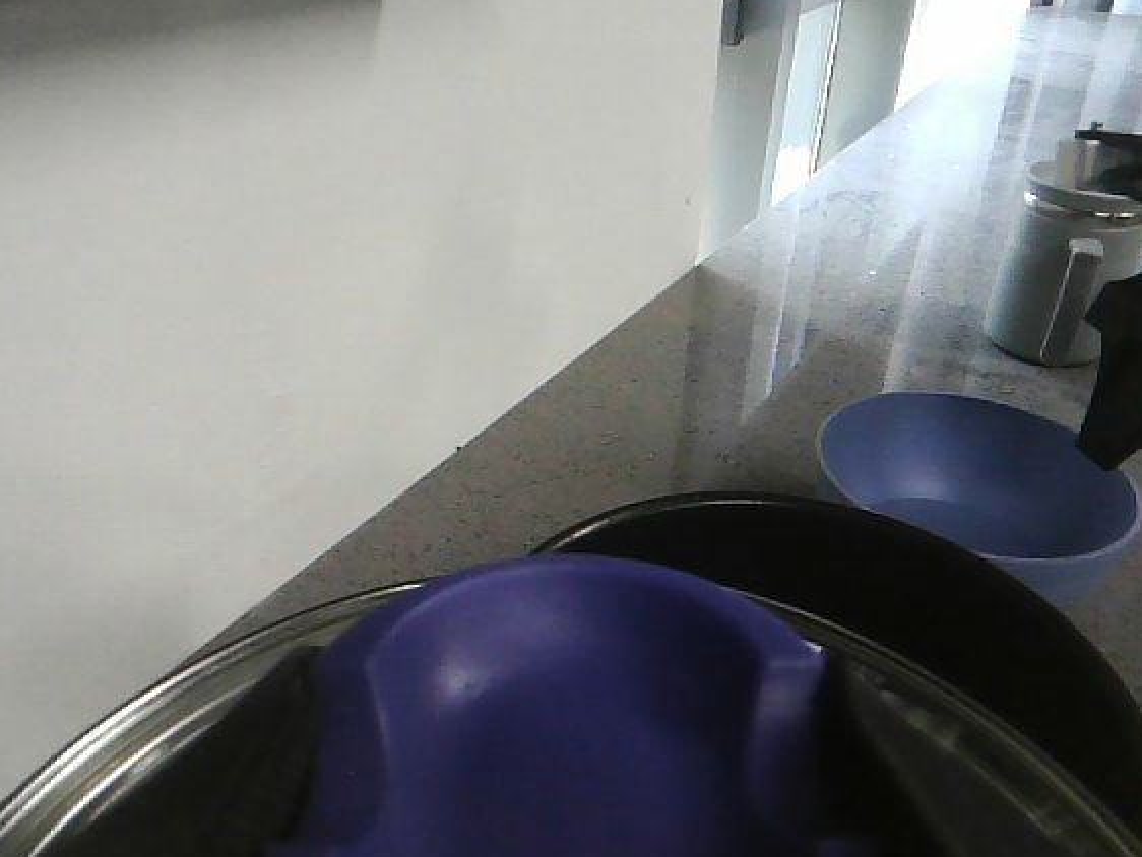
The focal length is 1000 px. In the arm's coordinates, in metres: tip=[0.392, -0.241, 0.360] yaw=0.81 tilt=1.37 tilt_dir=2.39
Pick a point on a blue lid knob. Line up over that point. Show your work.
Blue lid knob: at (559, 772)
Where the gripper would land: (566, 722)
Offset right in the picture ≈ -0.001 m
Offset up in the picture ≈ -0.018 m
Picture right, in the arm's axes = (cos(yaw), sin(yaw)) = (cos(0.81), sin(0.81)) = (0.689, 0.724)
Picture up, in the arm's axes = (-sin(yaw), cos(yaw)) = (-0.724, 0.689)
Move = offset right · picture right + offset up · picture up = -0.001 · (0.689, 0.724) + (-0.018) · (-0.724, 0.689) = (0.012, -0.013) m
Goal = tip + move = (0.392, -0.241) + (0.012, -0.013) = (0.404, -0.254) m
Distance to move = √(0.012² + (-0.013)²) = 0.018 m
Lined up before moving (within 0.02 m)? 0.018 < 0.02, so yes
